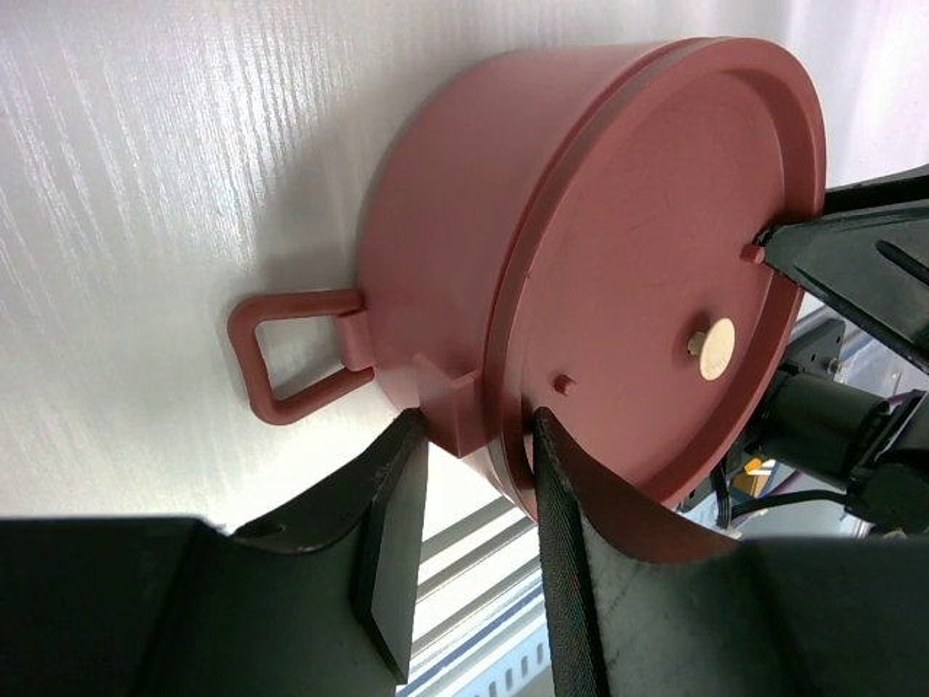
Give the distance from the end effector fingertips to the red loop handle at column 321, row 304. I need it in inches. Answer in JSON.
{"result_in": 2}
how much to nudge the hand left or right for the maroon disc lid at column 640, row 325
I need it in inches. Answer in JSON. Count right as positive.
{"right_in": 2}
Suppose you drive the end effector forward by 0.5 inches. Would you still come up short of the maroon disc lid at column 640, row 325? Answer in JSON.
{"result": true}
